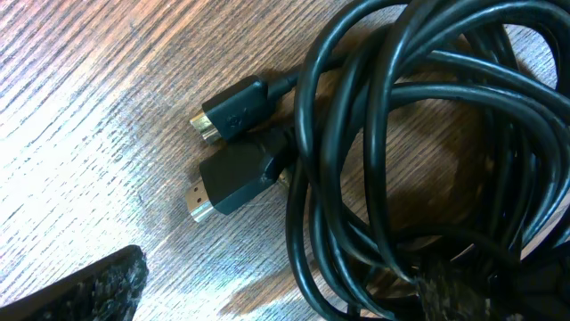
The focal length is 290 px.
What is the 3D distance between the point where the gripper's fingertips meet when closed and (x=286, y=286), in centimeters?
3.6

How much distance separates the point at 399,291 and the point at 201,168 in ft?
0.348

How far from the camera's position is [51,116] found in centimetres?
9.4

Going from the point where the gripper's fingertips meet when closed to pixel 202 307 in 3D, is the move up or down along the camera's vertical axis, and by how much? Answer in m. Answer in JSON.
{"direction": "down", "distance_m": 0.028}

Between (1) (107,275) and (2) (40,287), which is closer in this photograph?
(1) (107,275)

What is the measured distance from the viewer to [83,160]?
9.9 cm

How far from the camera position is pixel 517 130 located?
0.370ft

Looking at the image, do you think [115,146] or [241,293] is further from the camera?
[241,293]

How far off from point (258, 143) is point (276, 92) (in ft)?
0.060

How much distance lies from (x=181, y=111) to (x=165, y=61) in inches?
0.68

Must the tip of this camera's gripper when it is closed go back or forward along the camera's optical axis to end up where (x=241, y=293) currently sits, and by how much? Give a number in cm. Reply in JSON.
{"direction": "forward", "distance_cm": 2.7}

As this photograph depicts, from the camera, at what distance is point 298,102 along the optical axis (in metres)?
0.088

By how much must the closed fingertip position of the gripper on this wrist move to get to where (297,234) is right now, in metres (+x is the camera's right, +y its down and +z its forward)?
(0.005, -0.008, 0.008)

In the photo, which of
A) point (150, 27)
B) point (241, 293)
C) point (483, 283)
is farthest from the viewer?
point (241, 293)

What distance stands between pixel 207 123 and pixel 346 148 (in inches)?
1.84

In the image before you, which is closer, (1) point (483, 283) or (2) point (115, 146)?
(1) point (483, 283)

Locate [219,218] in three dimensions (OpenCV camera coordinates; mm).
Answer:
(-26, 22, 112)

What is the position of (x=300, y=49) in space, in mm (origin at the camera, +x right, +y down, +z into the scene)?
(5, -40, 102)

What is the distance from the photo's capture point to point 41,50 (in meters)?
0.090

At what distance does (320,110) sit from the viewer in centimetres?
10.6

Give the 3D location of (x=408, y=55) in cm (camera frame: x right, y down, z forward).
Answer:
(3.7, -3.2, 8.7)

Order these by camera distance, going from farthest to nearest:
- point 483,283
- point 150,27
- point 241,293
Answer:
1. point 241,293
2. point 150,27
3. point 483,283

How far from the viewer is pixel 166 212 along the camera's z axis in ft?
0.356

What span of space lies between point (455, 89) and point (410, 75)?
2.0 centimetres

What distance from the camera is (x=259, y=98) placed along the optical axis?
0.096 m

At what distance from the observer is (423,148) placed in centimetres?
12.0

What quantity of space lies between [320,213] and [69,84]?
0.304 feet
